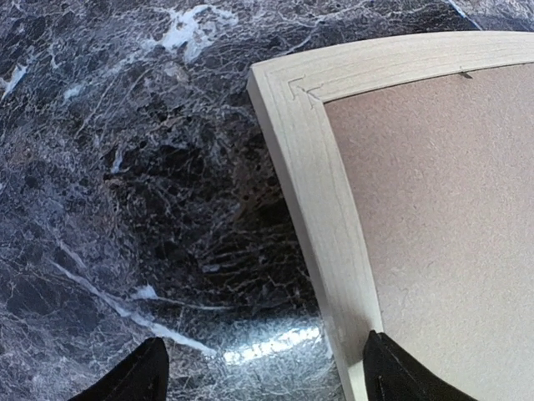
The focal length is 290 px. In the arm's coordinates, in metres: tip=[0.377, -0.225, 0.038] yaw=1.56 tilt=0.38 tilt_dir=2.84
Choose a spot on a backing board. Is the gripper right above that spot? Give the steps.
Backing board: at (442, 209)
Going straight down, the gripper lands at: (260, 324)
Gap right in the image ≈ 0.072 m
Gap up in the image ≈ 0.049 m
Image right, in the arm's axes = (cos(yaw), sin(yaw)) = (cos(1.56), sin(1.56)) = (0.011, 1.000)
Image up, in the arm's axes = (-sin(yaw), cos(yaw)) = (-1.000, 0.011)
Move = gap right × image right + gap up × image up = 0.072 × (0.011, 1.000) + 0.049 × (-1.000, 0.011) = (-0.048, 0.073) m
Goal = tip + move = (0.377, -0.225) + (-0.048, 0.073) = (0.329, -0.152) m
Distance to move = √((-0.048)² + 0.073²) = 0.087 m
Lined up (within 0.02 m)? 0.087 ≥ 0.02, so no
